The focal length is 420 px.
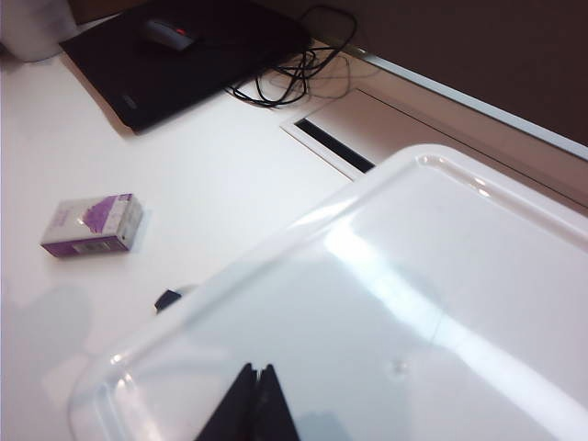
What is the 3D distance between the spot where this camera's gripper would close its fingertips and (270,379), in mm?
7

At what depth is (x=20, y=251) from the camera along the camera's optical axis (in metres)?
0.41

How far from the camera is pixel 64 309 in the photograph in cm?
35.5

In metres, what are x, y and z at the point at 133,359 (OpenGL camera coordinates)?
(-0.050, -0.043, -0.128)

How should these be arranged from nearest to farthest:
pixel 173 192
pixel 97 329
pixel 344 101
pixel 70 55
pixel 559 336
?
pixel 559 336, pixel 97 329, pixel 173 192, pixel 344 101, pixel 70 55

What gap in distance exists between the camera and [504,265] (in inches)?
5.35

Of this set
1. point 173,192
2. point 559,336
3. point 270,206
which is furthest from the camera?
point 173,192

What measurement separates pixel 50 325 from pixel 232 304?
11.07 inches

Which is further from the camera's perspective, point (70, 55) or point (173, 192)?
point (70, 55)

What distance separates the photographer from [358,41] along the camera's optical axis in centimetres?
50.8

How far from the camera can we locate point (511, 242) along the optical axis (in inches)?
5.55

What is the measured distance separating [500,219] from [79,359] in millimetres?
313

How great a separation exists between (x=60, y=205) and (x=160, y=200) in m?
0.09

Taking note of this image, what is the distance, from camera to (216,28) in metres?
0.63

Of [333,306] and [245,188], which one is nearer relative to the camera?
[333,306]

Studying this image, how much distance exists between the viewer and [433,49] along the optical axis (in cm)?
41.8

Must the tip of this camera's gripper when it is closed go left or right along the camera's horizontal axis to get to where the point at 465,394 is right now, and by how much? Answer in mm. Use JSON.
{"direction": "right", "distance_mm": 55}

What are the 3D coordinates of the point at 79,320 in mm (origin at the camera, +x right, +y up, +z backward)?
(-180, -83, -345)

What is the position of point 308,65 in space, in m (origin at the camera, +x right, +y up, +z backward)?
(0.012, 0.200, -0.546)

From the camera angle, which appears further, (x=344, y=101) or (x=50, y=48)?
(x=50, y=48)

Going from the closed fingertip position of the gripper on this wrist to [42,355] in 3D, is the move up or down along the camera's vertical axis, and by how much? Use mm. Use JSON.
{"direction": "down", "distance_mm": 69}

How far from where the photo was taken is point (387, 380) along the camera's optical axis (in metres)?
0.12

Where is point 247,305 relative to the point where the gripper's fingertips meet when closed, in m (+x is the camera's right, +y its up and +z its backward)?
(-0.008, 0.008, -0.045)

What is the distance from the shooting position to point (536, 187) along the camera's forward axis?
352mm

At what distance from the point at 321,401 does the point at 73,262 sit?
0.34 meters

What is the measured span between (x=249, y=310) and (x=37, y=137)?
0.55m

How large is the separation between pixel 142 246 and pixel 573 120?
0.39 meters
